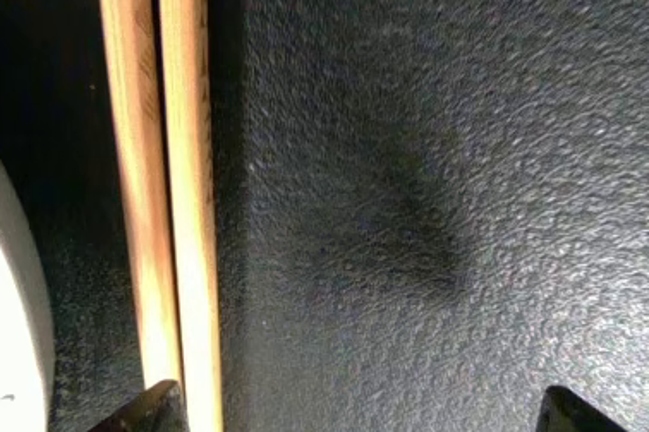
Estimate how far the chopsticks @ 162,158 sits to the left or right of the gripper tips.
I'd say 3.3 cm to the left.
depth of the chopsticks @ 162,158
I'd estimate 9.6 cm.
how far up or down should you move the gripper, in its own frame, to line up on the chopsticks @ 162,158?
A correction of 3.9 cm up.
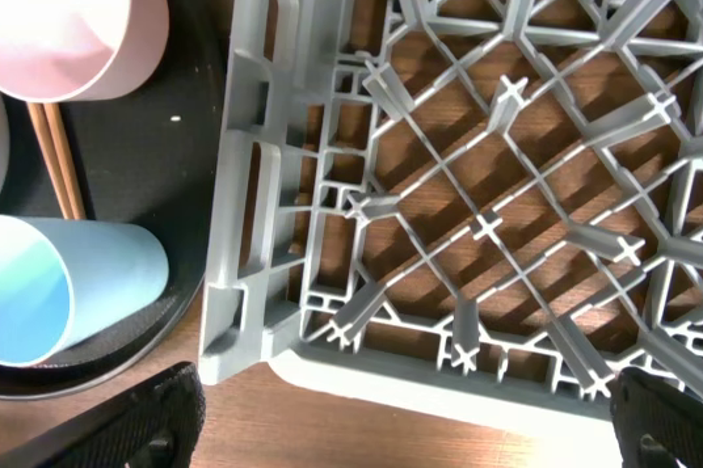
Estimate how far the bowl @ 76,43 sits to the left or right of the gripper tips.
I'd say 22.1 cm to the left.
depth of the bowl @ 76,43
I'd estimate 28.4 cm.
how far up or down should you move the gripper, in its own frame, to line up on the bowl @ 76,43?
A correction of 6.8 cm up.
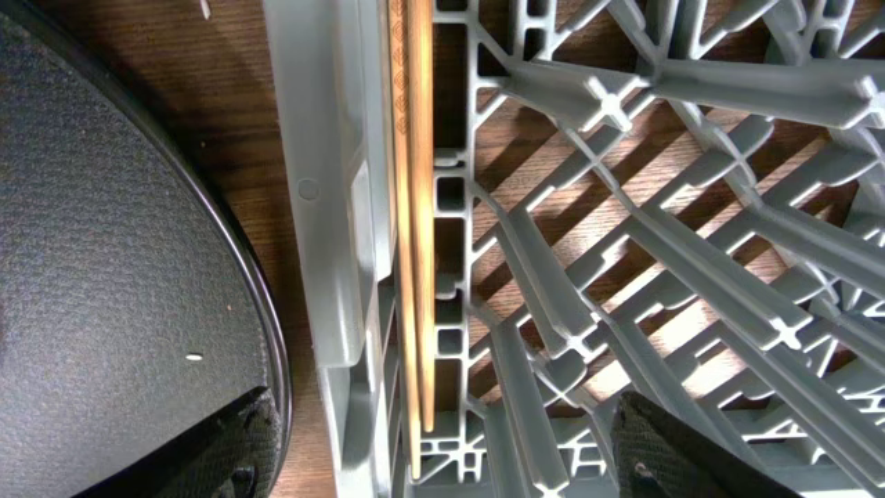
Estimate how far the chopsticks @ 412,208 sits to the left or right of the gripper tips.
I'd say 1.0 cm to the left.
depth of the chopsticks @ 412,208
I'd estimate 16.1 cm.
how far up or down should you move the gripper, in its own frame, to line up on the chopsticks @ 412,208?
A correction of 1.7 cm up.
